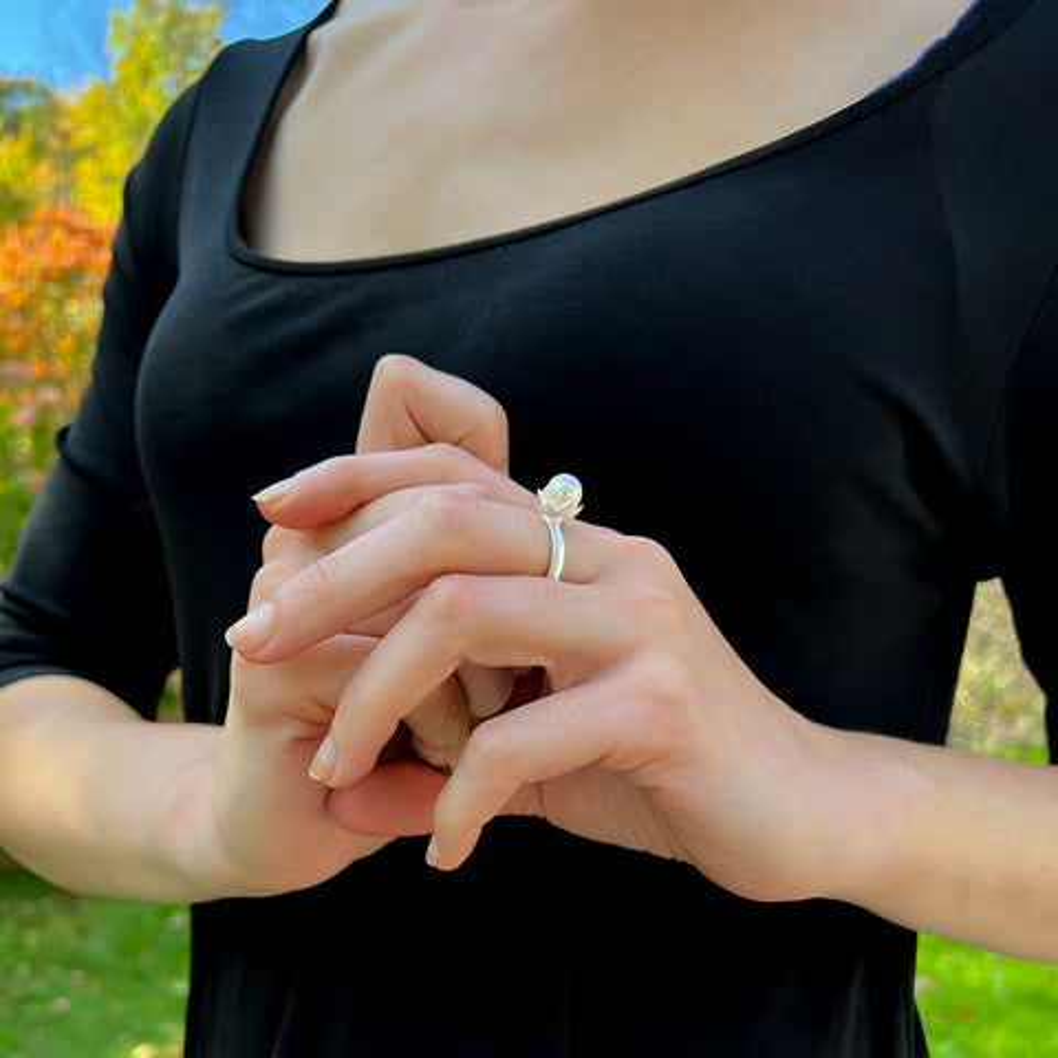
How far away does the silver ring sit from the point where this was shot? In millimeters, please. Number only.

516

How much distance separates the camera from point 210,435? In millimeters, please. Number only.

648

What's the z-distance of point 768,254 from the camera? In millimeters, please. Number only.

579

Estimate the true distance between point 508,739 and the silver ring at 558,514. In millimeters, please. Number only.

59

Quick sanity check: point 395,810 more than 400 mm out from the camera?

Yes

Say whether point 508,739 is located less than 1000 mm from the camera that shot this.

Yes

